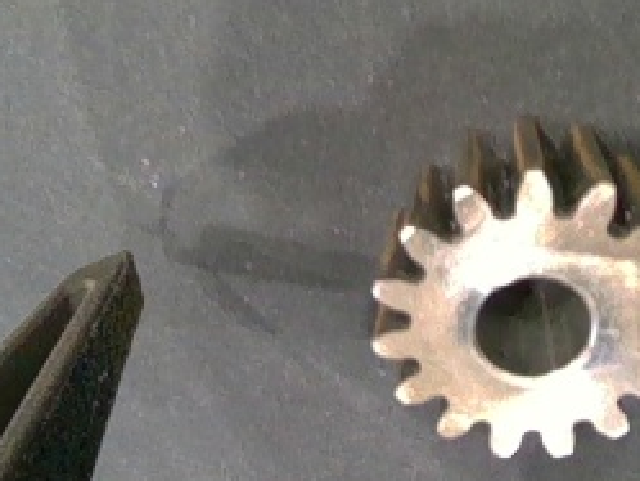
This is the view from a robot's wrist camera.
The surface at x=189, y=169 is 0.0 centimetres above the work surface.
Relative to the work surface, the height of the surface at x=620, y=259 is 2.4 centimetres.
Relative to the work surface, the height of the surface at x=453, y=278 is 2.4 centimetres.
